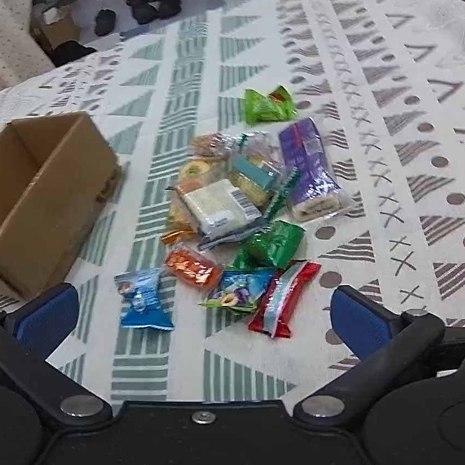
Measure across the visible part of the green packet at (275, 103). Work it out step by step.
True size ≈ 5.7 cm
Edges: (243, 107), (293, 102)
Apparent size = √((293 − 243)² + (107 − 102)²) = 50 px
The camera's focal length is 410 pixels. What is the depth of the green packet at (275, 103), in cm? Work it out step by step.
Depth = focal length × true size ÷ apparent size = 410 × 5.7 ÷ 50 = 46.7 cm
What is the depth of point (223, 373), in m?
0.291
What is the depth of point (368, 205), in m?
0.338
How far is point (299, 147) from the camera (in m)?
0.380
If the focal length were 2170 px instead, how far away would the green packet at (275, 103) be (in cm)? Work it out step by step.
Depth = focal length × true size ÷ apparent size = 2170 × 5.7 ÷ 50 = 247.4 cm
